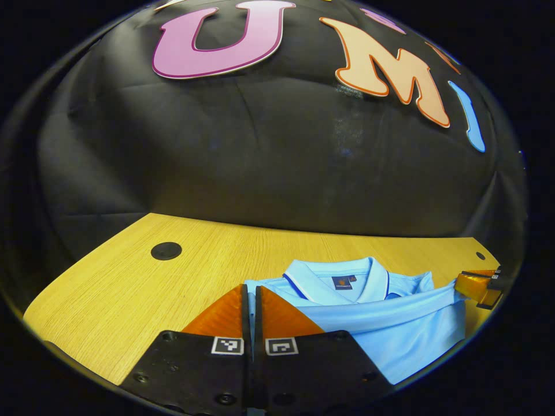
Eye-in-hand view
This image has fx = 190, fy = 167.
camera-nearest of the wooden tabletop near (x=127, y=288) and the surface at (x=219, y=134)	The wooden tabletop near (x=127, y=288).
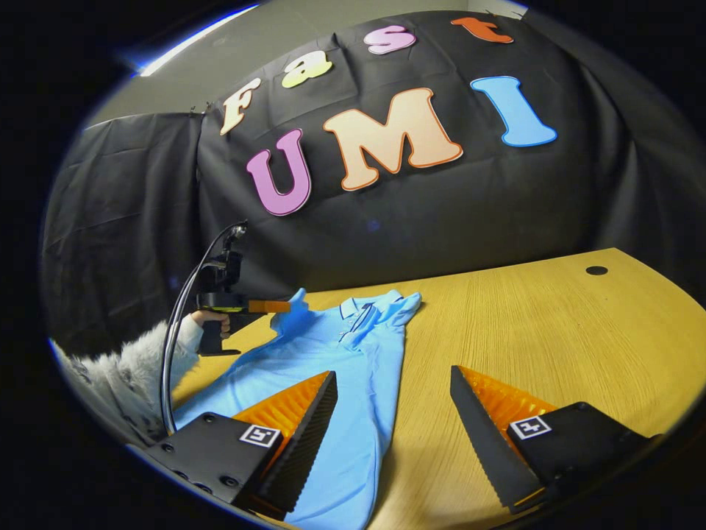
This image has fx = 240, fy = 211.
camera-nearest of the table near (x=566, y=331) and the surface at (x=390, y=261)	The table near (x=566, y=331).
